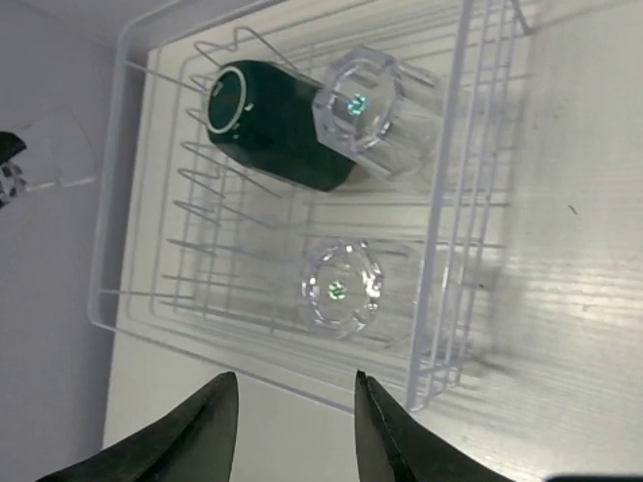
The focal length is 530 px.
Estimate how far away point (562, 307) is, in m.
0.34
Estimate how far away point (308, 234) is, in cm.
50.3
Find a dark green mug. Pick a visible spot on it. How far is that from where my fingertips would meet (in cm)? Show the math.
Where the fingertips would meet: pixel (293, 387), depth ≈ 14.9 cm
Dark green mug: pixel (258, 108), depth ≈ 36.2 cm
Ahead = object depth − fingertip depth = 36.2 − 14.9 = 21.3 cm
Right of the fingertips ≈ -3.2 cm
Down from the fingertips ≈ -16.4 cm
Distance = √(ahead² + right² + down²) = √(21.3² + (-3.2)² + (-16.4)²) = 27.1 cm
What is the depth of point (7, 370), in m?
0.70
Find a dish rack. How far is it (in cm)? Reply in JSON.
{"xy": [219, 236], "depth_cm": 59.9}
